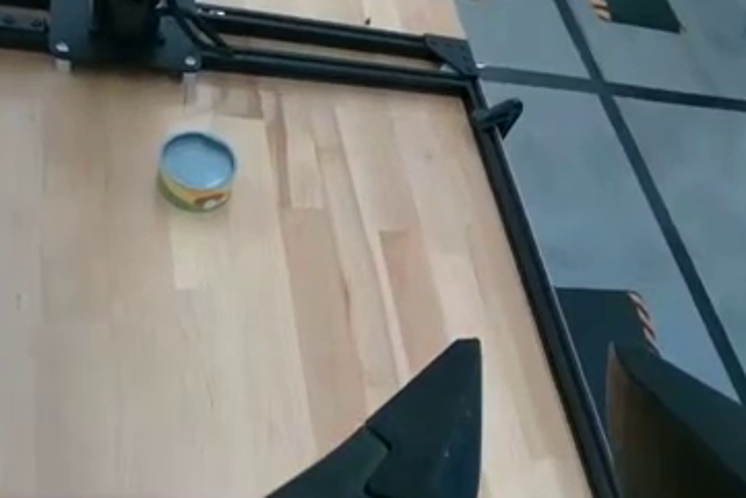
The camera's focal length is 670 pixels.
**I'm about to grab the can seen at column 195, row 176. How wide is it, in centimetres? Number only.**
6.0

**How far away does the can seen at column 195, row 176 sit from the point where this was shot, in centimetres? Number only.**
57.3

